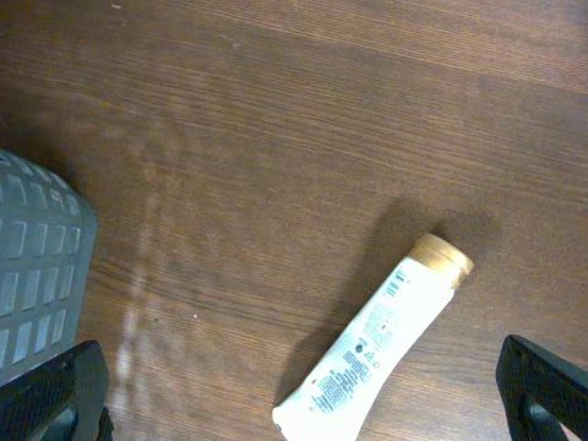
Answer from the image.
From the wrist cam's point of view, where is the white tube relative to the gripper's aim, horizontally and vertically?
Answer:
right by 14 millimetres, down by 203 millimetres
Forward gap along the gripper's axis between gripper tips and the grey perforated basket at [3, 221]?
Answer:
roughly 140 millimetres
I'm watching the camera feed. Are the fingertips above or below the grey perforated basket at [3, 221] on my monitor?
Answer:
below
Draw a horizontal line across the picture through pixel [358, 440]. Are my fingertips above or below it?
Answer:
above
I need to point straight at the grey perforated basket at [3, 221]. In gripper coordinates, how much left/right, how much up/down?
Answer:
left by 179 millimetres, down by 31 millimetres
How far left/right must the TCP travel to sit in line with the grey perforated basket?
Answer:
left by 179 millimetres
